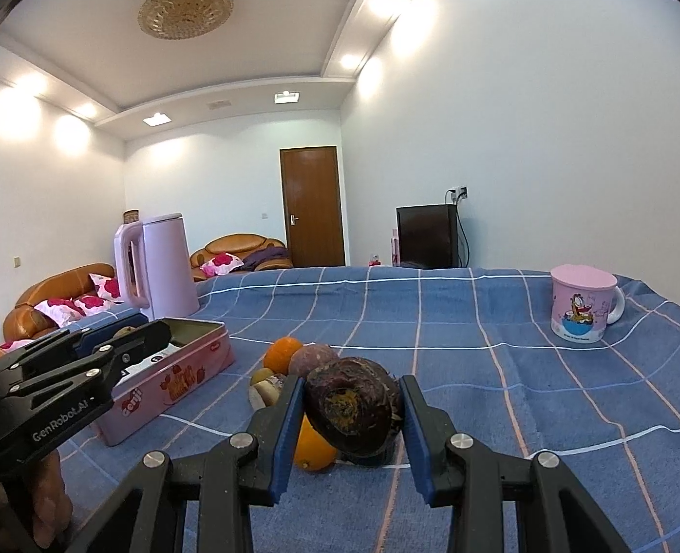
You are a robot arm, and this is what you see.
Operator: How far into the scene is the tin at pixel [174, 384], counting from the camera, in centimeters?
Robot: The tin at pixel [174, 384] sits about 25.3 cm away.
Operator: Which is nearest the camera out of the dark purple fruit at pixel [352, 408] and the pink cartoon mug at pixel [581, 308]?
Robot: Looks like the dark purple fruit.
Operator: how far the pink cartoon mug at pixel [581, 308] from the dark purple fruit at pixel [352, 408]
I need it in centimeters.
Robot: Approximately 34.6 cm.
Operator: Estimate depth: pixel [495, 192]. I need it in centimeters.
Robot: Looks like 136.8 cm.
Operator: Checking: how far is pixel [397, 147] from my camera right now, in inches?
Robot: Depth: 97.6 in.
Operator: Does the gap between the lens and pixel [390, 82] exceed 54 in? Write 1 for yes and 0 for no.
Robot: 1
